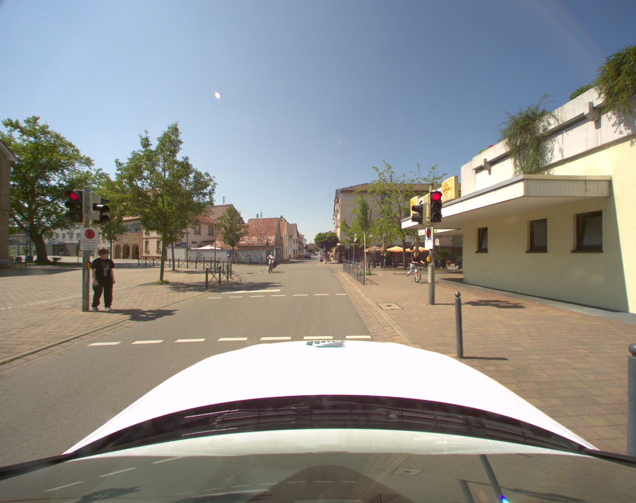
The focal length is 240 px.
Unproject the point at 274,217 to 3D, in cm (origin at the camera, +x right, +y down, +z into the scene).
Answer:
(-830, -552, 4124)

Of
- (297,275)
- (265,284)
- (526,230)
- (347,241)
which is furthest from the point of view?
(347,241)

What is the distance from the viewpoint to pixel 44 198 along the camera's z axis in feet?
87.1

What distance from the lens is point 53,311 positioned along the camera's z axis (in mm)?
6254

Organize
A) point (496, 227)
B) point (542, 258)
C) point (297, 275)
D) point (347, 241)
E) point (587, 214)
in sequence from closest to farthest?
point (587, 214)
point (542, 258)
point (496, 227)
point (297, 275)
point (347, 241)

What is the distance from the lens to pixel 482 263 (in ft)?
31.8

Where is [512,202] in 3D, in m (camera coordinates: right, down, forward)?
(5.23, -1.28, 6.55)

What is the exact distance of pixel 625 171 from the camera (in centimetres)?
527

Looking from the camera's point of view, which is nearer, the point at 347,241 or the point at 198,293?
the point at 198,293

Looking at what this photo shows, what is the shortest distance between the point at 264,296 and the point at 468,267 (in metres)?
8.80

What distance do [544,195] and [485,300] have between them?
2.91 metres

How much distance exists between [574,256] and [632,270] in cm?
108

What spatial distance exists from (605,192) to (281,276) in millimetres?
14843

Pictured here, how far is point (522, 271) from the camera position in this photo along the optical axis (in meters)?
7.85

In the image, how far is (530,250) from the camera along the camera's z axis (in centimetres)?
754

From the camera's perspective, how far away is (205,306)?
6905mm

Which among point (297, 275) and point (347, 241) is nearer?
point (297, 275)

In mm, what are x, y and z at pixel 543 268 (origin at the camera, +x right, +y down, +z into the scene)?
(6622, 544, 7123)

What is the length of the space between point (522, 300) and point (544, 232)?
241cm

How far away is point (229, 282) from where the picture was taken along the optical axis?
13157mm

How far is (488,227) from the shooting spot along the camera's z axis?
9.29 meters

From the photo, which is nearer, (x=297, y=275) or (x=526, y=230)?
(x=526, y=230)

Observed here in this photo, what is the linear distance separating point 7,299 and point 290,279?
35.0ft
